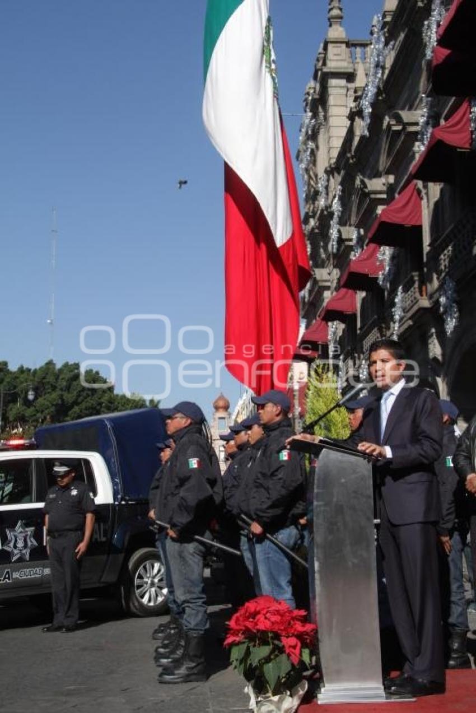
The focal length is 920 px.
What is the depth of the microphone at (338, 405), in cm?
545.7
